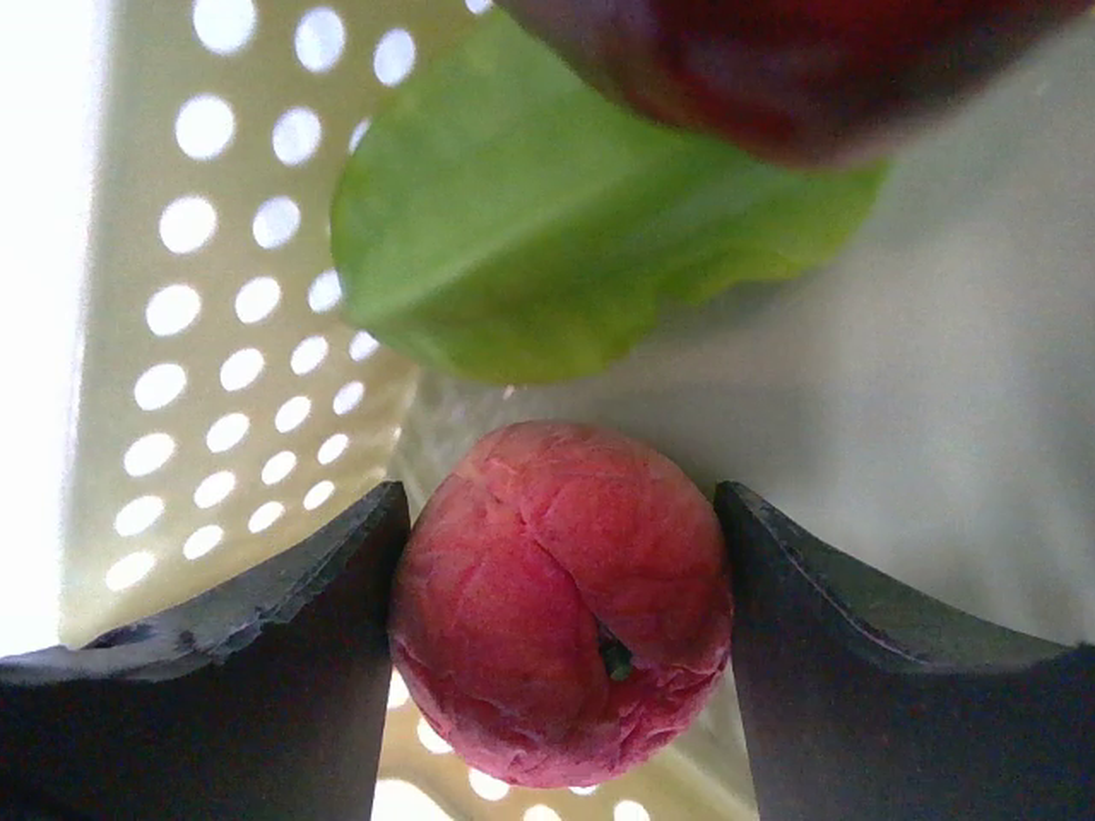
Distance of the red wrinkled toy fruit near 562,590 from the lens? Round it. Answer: That's 4in.
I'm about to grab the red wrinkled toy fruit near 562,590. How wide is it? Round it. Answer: 2in
